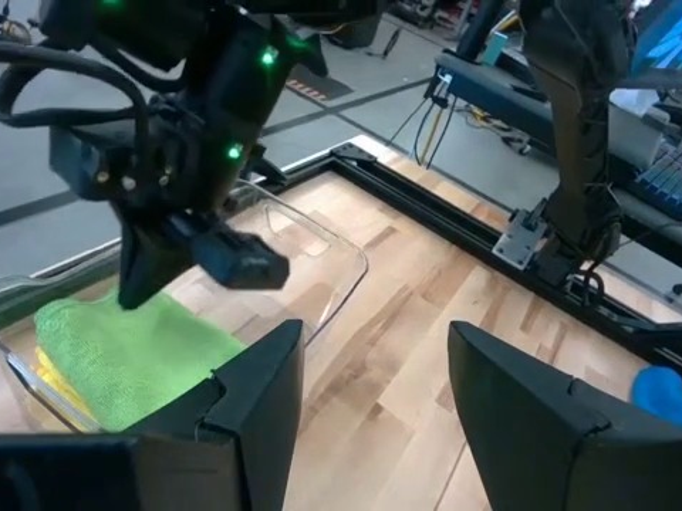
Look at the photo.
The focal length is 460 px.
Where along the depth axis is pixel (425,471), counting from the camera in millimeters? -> 384 mm
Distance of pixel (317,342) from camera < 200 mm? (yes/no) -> no
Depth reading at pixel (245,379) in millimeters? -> 73 mm
